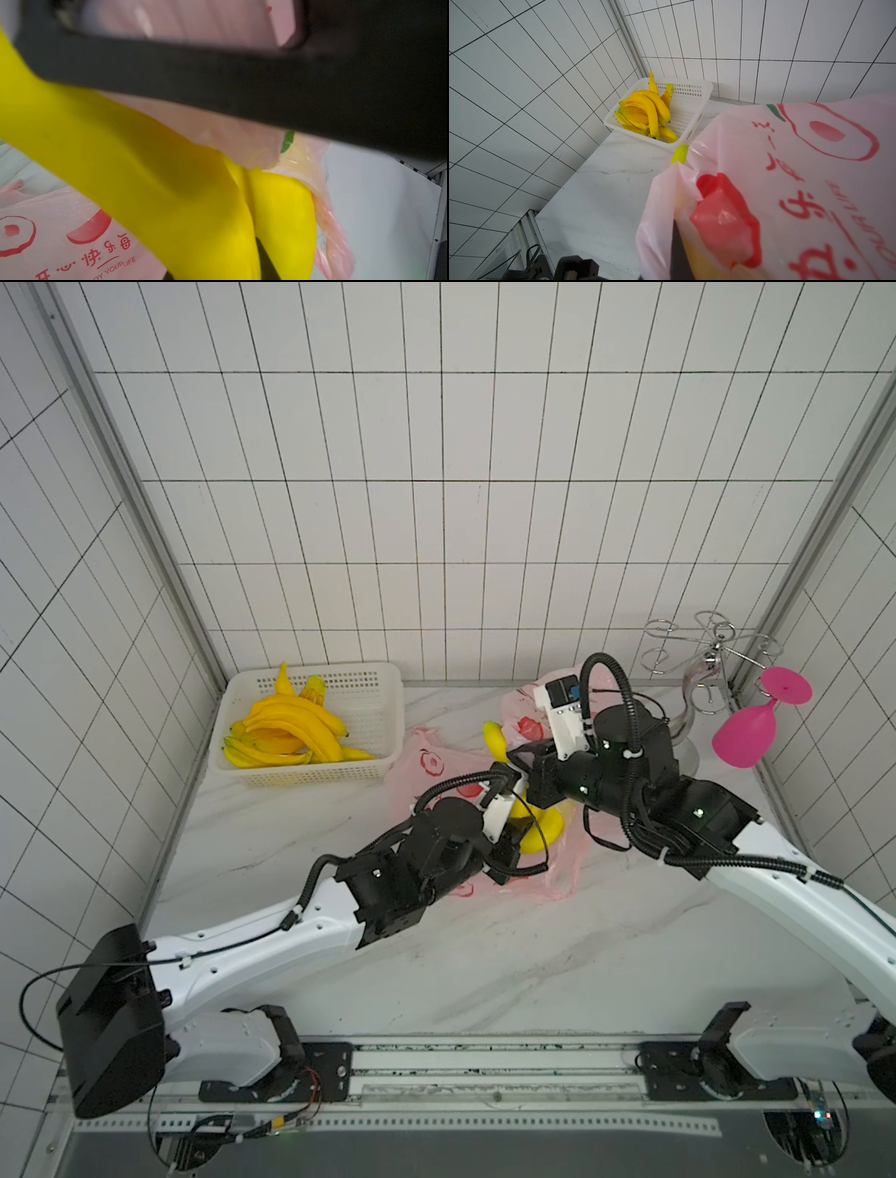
Is the point at (405, 276) more than 63 cm from where the picture was taken?

no

Report the depth value at the pink plastic bag at (21, 246). Reply in plain English.

Looks like 22.3 cm.

Between the point at (44, 240) and the point at (415, 225), which is at greater depth? Reply in plain English.

The point at (415, 225) is deeper.

Does the camera see the point at (1, 215) from a shorter distance than the point at (412, 247)?

yes

What depth does the camera see the point at (2, 228) at? Reply in plain English.

Depth: 23.0 cm.

How far is the point at (50, 241) from me, looking through this camera? Reply in plain English.

It's about 23.4 cm away.

Not the pixel distance, the real one: how far is the pink plastic bag at (21, 246) from the point at (412, 247)? Reply in plain English.

Close to 58.6 cm.

